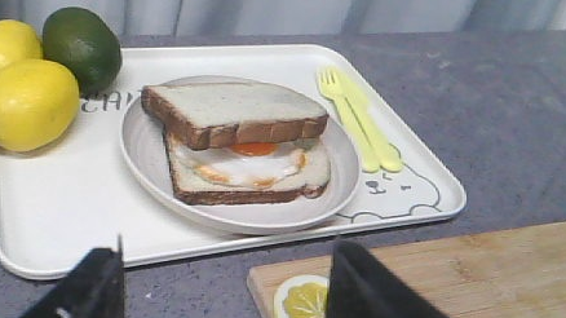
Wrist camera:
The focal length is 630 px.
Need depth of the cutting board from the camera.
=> 45.3 centimeters
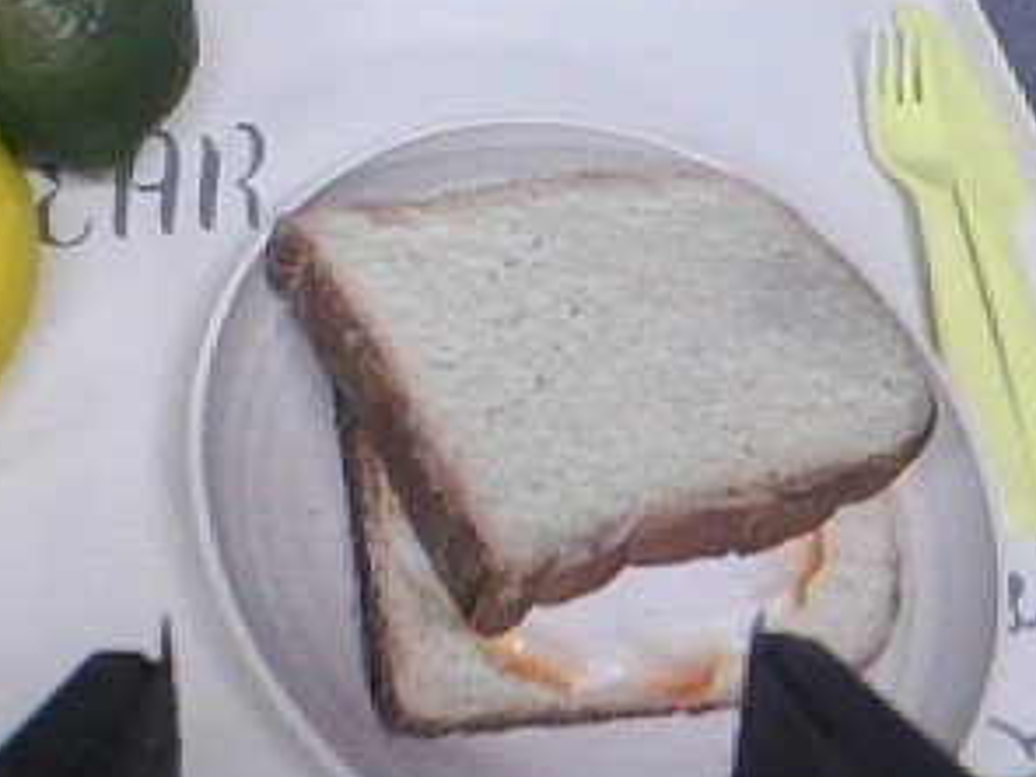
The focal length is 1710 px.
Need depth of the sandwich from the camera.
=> 36.7 centimeters
